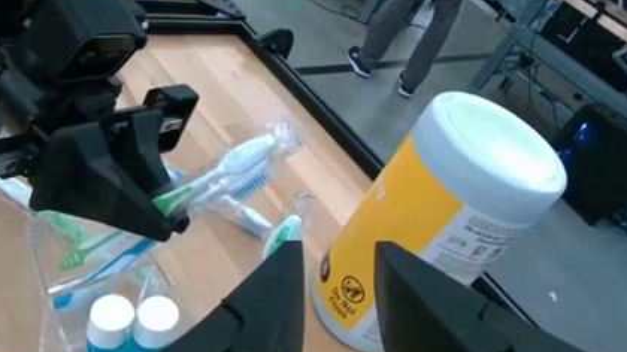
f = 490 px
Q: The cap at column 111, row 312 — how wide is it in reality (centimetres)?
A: 2.2 centimetres.
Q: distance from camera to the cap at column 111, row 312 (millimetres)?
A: 260 millimetres.
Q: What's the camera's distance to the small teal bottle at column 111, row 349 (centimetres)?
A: 26.5 centimetres.
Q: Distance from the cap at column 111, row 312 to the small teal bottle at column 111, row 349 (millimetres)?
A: 23 millimetres.
